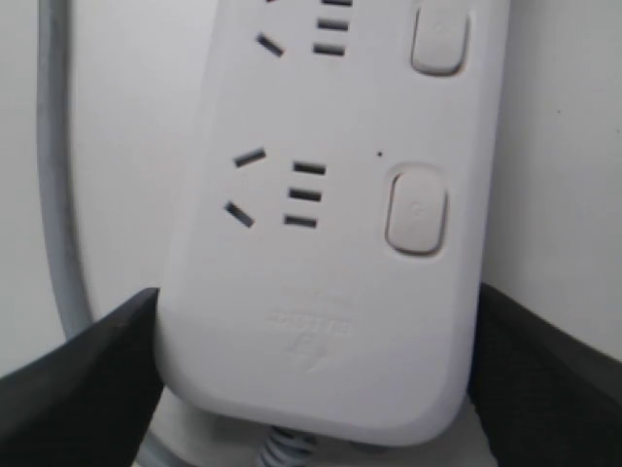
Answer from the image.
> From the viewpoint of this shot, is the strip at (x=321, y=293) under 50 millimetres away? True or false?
False.
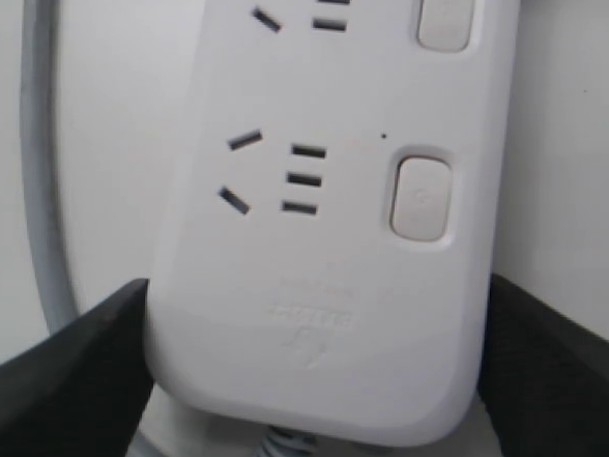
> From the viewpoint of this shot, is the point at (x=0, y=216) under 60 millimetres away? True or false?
False.
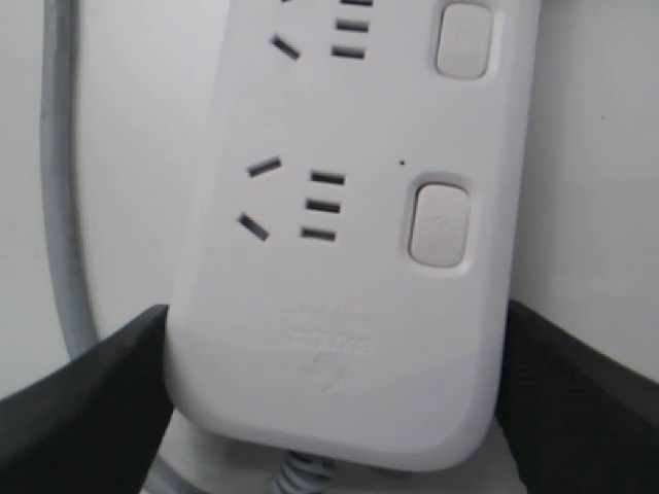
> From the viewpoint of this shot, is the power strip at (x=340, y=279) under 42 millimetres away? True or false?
False.
